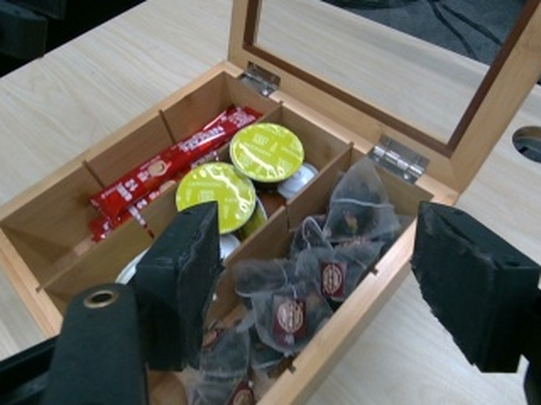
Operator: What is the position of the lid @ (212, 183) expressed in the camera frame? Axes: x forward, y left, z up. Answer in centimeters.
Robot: 25.4, 5.0, 1.3
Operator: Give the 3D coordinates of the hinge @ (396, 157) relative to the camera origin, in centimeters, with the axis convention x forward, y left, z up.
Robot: 25.4, -7.7, 3.1
